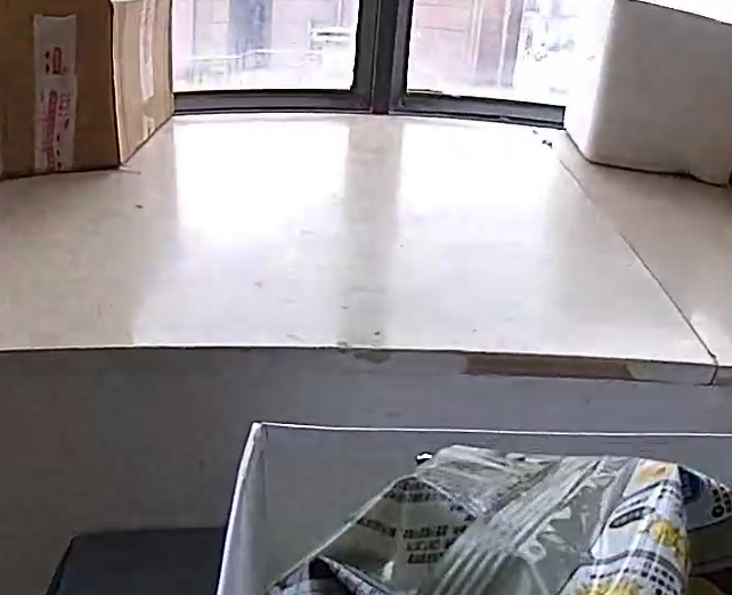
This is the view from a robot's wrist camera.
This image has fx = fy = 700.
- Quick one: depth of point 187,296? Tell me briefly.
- The estimated depth of point 187,296 from the camera is 0.393 m.
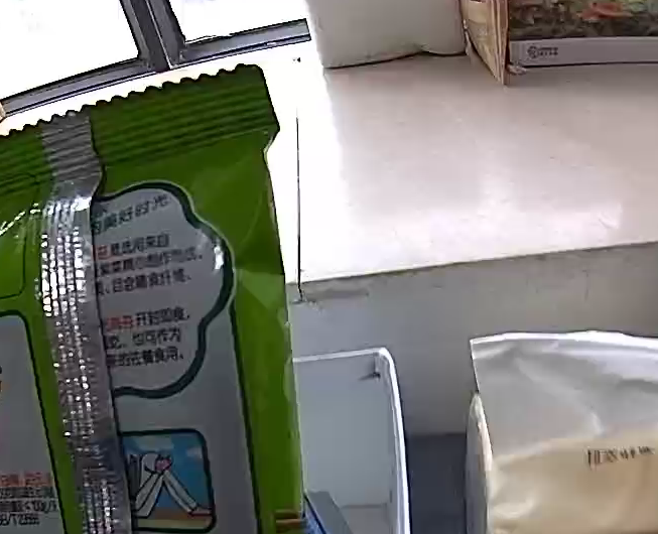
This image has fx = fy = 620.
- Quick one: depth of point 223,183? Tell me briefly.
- The estimated depth of point 223,183 from the camera is 0.090 m.
